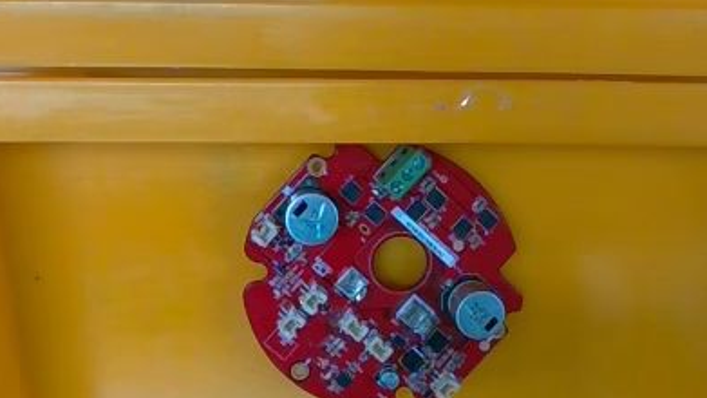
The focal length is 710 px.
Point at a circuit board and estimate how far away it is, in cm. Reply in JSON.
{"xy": [322, 310], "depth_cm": 23.8}
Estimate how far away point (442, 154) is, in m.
0.236
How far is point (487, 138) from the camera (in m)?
0.169
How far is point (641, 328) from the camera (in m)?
0.259
